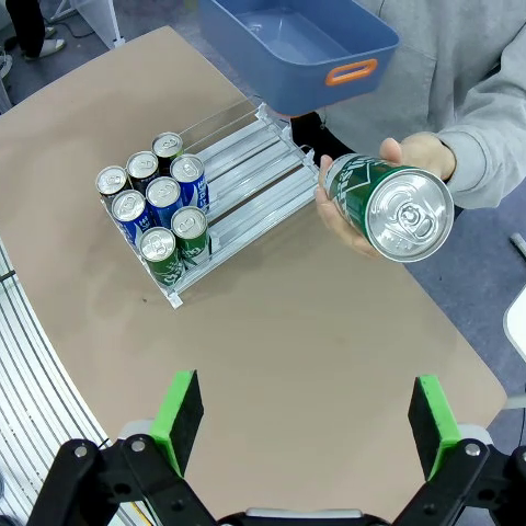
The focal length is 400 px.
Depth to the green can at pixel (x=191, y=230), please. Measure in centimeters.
about 53.5 centimeters
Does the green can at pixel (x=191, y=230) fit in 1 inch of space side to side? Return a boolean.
false
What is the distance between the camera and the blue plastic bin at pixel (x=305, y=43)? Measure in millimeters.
about 555 millimeters
